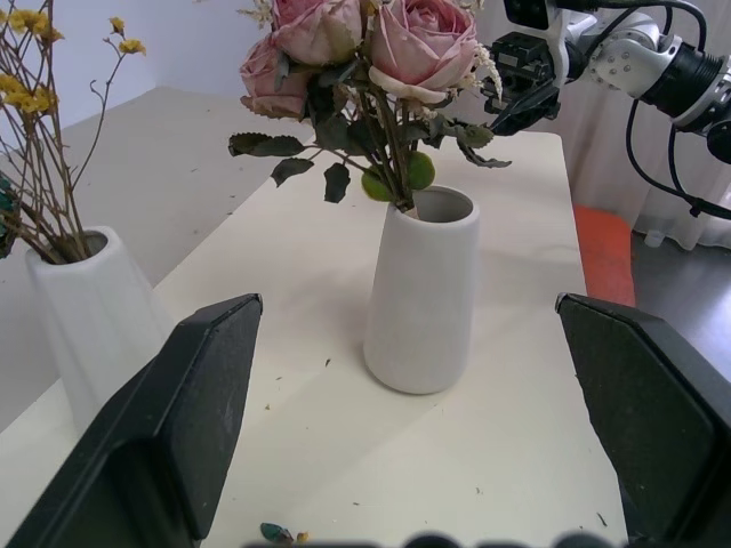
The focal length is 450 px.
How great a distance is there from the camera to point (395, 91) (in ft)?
0.714

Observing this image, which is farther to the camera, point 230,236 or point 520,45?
point 230,236

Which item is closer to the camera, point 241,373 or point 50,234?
point 241,373

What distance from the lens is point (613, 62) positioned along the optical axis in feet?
1.260

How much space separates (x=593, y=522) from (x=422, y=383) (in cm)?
12.7

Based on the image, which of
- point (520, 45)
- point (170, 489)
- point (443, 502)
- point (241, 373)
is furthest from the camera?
point (520, 45)

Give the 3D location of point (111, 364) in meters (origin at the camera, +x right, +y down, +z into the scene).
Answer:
(-0.132, 0.046, 0.232)

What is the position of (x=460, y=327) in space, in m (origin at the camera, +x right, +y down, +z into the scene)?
(0.063, 0.034, 0.296)

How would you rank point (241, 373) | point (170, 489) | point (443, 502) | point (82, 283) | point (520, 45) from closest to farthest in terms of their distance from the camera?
1. point (170, 489)
2. point (241, 373)
3. point (82, 283)
4. point (443, 502)
5. point (520, 45)

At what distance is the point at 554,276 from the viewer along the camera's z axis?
1.414 feet

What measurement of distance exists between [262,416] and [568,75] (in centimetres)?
37.5

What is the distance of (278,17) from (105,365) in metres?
0.194

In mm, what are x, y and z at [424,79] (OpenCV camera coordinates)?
(28, -95, 215)

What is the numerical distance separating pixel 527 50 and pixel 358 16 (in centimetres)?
21.8

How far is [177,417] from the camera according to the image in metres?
0.062

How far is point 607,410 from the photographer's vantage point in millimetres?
84

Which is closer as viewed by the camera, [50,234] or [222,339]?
[222,339]

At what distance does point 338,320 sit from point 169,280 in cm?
16.7

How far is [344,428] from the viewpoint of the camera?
0.987 ft

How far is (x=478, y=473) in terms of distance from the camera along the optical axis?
276 mm

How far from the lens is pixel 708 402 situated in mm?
61

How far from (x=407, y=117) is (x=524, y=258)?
267 mm

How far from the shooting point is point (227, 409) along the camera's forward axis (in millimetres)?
80
